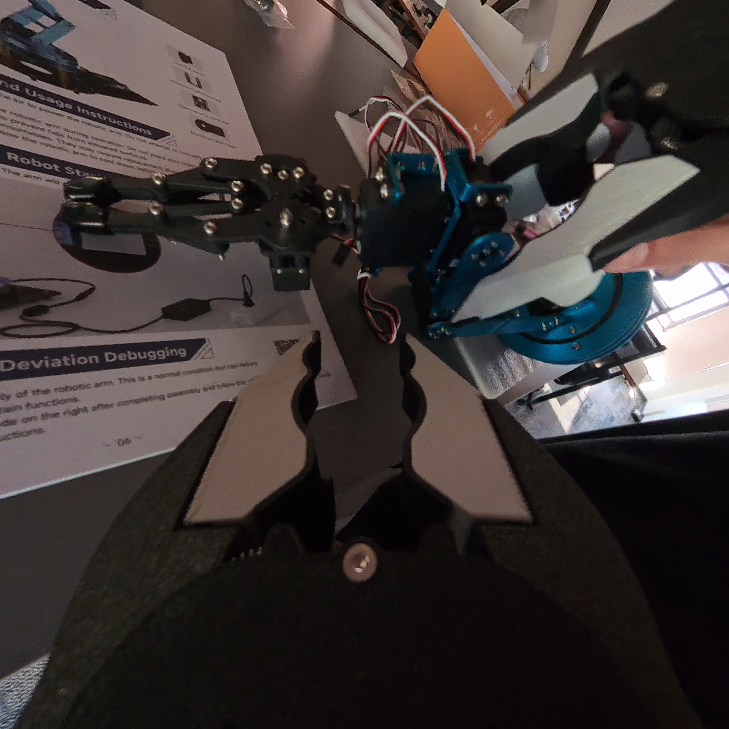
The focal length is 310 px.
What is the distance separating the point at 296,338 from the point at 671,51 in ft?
0.646

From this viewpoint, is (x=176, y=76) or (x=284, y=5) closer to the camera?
(x=176, y=76)

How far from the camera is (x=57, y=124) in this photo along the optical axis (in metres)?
0.137

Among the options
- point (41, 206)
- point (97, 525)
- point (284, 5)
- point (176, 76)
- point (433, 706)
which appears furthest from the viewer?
point (284, 5)

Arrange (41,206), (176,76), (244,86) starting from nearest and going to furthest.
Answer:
(41,206), (176,76), (244,86)

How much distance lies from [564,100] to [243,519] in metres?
0.219

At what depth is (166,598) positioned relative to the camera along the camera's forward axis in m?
0.047

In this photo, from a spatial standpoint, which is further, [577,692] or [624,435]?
[624,435]

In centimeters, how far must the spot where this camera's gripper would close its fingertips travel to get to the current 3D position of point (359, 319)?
5.4

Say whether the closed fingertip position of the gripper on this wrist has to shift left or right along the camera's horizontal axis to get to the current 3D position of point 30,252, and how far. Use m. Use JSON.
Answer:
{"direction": "left", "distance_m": 0.122}

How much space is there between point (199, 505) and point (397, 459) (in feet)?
0.414

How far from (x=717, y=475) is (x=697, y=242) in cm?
12.4

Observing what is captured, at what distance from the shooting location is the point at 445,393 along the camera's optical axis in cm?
9.6

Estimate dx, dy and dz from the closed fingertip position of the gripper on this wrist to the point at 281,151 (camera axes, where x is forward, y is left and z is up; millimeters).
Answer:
(75, 62, 144)

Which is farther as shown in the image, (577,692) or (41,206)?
(41,206)

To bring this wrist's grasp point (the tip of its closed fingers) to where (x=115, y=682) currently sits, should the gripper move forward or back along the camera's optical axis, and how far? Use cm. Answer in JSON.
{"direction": "back", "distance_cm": 11.3}

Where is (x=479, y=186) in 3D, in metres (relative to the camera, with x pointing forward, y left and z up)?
(0.138, -0.052, 0.080)

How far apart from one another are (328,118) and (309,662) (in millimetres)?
374

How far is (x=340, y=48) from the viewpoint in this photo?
391 millimetres

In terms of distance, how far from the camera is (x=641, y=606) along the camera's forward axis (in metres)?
0.050

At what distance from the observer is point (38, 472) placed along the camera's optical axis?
0.300 feet

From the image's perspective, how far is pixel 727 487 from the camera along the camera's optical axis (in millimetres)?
155

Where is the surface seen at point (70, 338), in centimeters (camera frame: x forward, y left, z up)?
(10.9, 10.5, 0.9)

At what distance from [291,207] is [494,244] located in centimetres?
9.5

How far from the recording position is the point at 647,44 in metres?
0.127

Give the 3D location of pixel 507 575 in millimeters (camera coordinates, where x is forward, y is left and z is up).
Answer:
(50, -23, -34)

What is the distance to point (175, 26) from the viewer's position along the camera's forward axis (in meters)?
0.215
